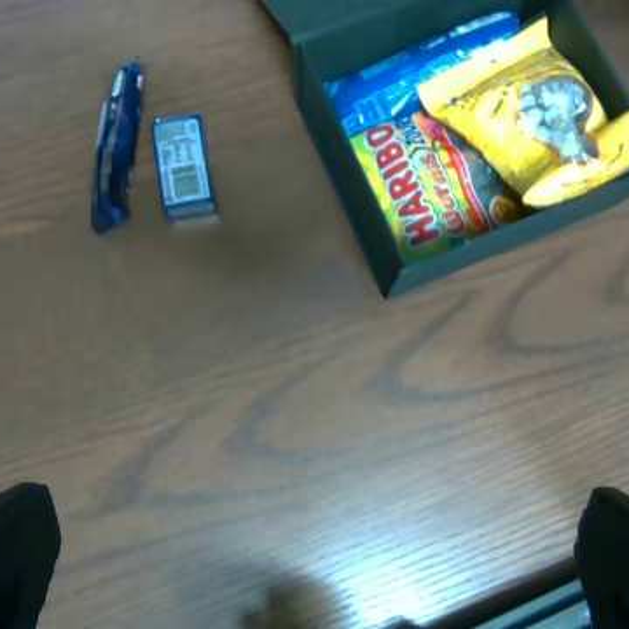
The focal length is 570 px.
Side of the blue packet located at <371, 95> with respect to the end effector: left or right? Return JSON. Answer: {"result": "right"}
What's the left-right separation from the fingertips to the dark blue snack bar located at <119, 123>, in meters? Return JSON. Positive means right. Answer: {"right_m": -0.149}
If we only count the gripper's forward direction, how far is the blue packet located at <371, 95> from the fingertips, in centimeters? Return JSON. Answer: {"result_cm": 38.7}
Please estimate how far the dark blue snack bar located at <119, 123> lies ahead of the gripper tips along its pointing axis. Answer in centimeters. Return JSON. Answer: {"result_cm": 38.9}
